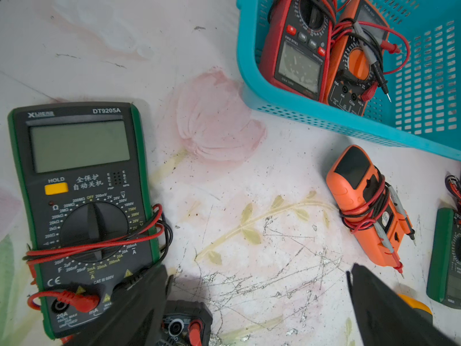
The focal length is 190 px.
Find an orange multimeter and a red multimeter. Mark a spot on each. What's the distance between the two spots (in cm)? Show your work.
Orange multimeter: pixel (367, 199), depth ~ 26.1 cm
Red multimeter: pixel (296, 49), depth ~ 22.2 cm
Gap in the image plane ~ 19.6 cm
Depth gap = 26.1 - 22.2 = 3.9 cm
Straight-line distance = sqrt(gap in the image plane**2 + depth gap**2) = sqrt(19.6**2 + 3.9**2) = 20.0 cm
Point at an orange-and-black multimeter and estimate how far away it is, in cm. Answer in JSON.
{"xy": [350, 72], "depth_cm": 26.1}
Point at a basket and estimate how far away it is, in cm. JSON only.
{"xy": [427, 120], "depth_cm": 31.1}
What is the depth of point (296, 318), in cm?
25.9
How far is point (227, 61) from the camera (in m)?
0.25
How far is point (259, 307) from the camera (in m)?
0.24
